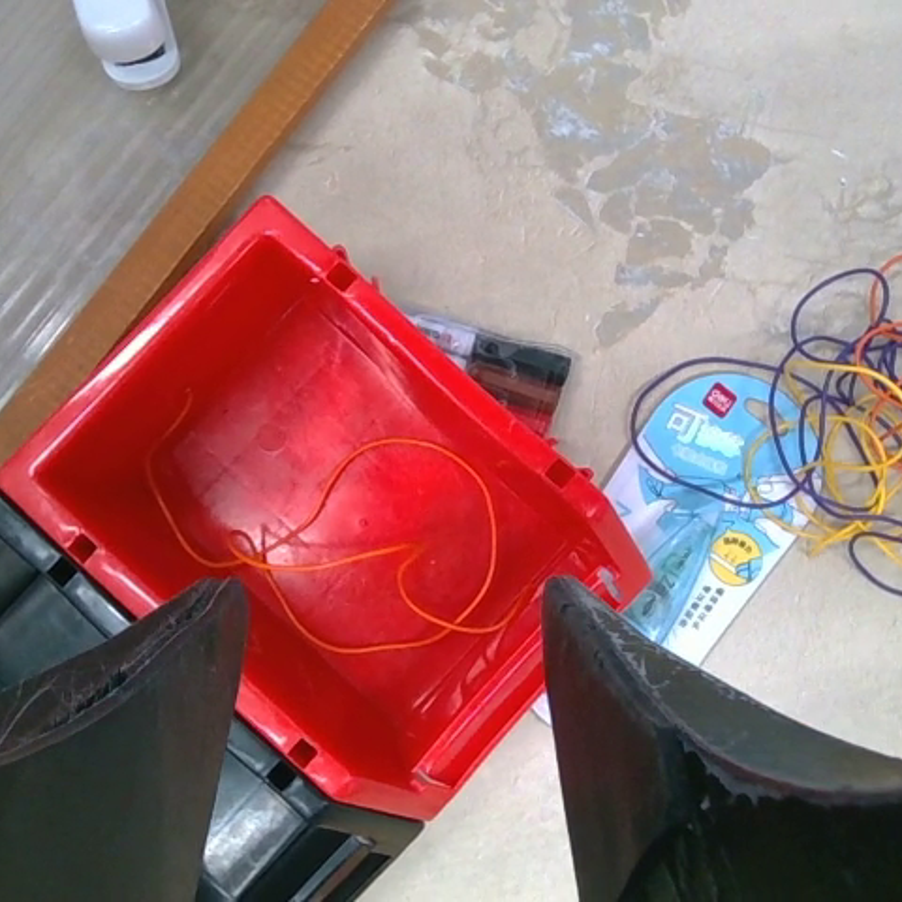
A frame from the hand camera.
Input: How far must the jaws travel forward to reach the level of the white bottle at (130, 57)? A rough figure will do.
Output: About 23 centimeters along the axis.
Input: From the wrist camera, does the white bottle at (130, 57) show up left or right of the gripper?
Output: My answer: left.
